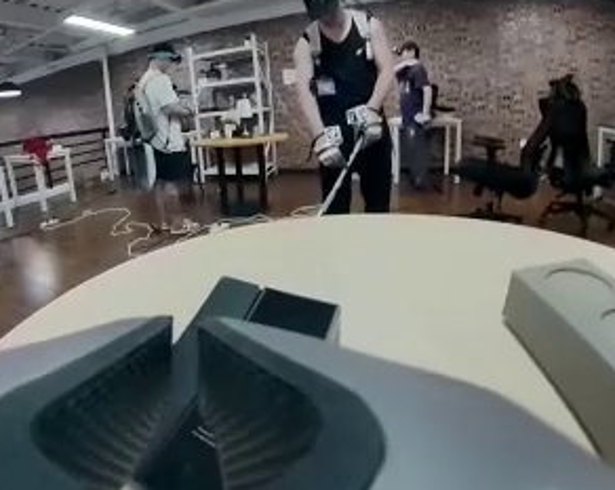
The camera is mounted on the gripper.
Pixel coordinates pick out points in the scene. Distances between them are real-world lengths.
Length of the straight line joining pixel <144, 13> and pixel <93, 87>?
1.59 m.
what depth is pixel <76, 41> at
3.61 m.
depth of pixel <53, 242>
2.19 m.
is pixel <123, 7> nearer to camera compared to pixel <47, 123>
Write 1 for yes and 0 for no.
1
